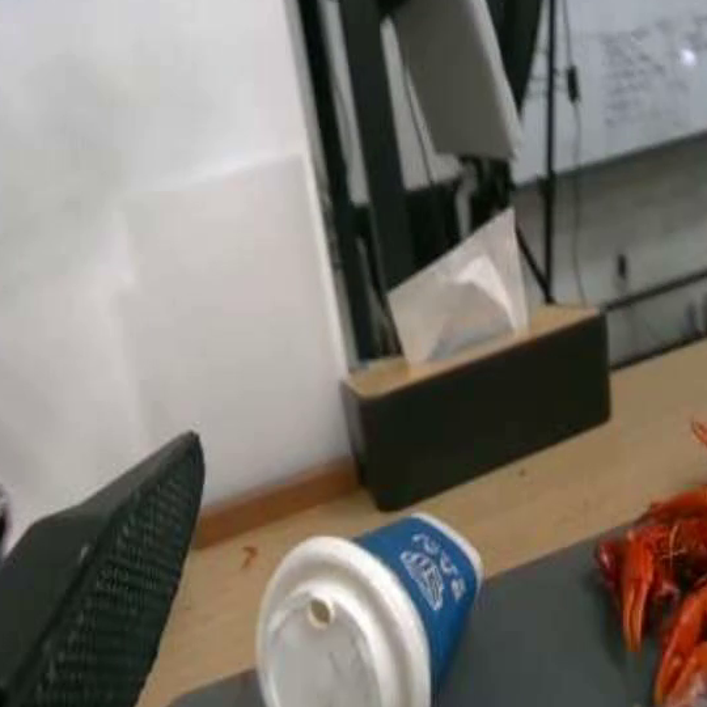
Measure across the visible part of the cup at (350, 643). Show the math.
Actual span ≈ 8.8 cm
Edges: (261, 611), (443, 677)
Span in the image = √((443 - 261)² + (677 - 611)²) = 194 px
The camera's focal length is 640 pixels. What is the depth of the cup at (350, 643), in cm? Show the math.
Depth = focal length × actual span / span in the image = 640 × 8.8 / 194 = 29.0 cm
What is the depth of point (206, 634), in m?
0.443
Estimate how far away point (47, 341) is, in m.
0.549
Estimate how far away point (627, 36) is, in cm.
238.9
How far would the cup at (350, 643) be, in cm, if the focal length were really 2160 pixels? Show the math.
Depth = focal length × actual span / span in the image = 2160 × 8.8 / 194 = 98.0 cm
